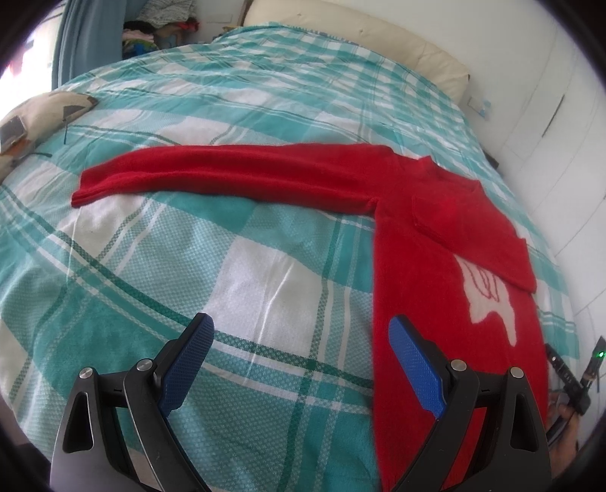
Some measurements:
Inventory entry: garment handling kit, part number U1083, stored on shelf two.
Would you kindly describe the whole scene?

A red long-sleeved garment with a pale design lies on a bed, with one sleeve stretched out to the left and the other folded across its body. The bed has a teal and white checked cover and a cream headboard, and two dark gripper fingers with blue pads reach in from the bottom. Part of a hand holding a dark device can be seen at the lower right.

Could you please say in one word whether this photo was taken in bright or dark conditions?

Bright

Which is nearer to the camera, would you say: the checked bedspread at (227,265) or the red sweater at (447,242)? Format: JSON

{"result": "checked bedspread"}

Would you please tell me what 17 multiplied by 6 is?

17 multiplied by 6 is 102.

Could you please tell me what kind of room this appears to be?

A bedroom

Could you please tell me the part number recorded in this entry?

The part number recorded is U1083.

Measure the straight-line distance from the checked bedspread at (227,265) to the red sweater at (447,242). (Unit: cm) Format: JSON

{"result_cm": 23.8}

